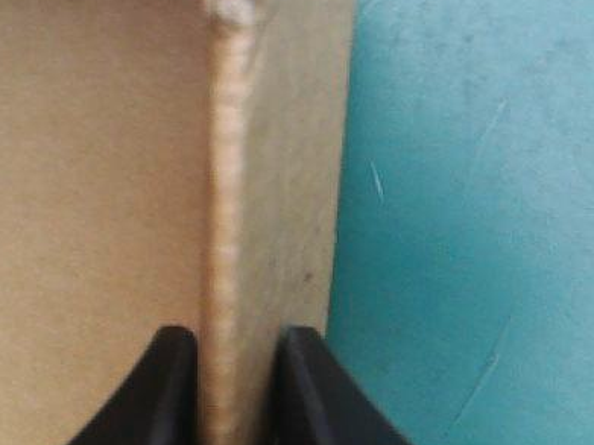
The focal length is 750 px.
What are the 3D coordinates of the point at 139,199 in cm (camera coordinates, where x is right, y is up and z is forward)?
(-4.3, 0.6, 20.4)

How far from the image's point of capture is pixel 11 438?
22.5 cm

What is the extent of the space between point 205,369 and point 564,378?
5.19 inches

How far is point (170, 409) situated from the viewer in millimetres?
93

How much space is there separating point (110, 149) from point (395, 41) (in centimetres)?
8.2

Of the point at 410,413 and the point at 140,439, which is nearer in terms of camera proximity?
the point at 140,439

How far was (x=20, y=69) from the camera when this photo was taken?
20.4cm

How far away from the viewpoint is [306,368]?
0.343 feet

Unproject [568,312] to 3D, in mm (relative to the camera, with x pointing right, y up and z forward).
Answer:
(68, -22, 199)

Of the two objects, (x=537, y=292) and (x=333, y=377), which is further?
(x=537, y=292)

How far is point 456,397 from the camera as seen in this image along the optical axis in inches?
8.11

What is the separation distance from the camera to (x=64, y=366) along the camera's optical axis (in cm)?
21.7

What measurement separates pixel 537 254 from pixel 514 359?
2.8 centimetres

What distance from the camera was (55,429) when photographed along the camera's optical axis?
0.727 ft

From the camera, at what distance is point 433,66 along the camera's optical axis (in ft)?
0.647

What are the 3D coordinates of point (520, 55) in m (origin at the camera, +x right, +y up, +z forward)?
(0.056, 0.042, 0.194)

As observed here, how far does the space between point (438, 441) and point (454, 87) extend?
9.4cm

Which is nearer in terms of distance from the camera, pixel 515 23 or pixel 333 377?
pixel 333 377

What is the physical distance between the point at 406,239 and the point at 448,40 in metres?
0.053

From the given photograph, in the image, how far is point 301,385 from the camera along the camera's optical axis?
0.101 m

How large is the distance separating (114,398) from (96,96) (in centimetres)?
12.4
